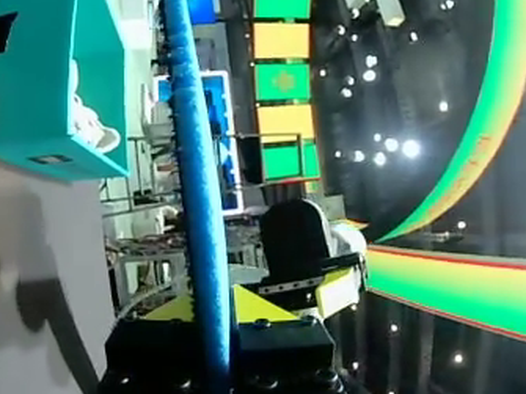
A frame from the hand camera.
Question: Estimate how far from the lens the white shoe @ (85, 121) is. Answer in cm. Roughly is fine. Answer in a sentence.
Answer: From where the picture was taken, the white shoe @ (85, 121) is about 50 cm away.

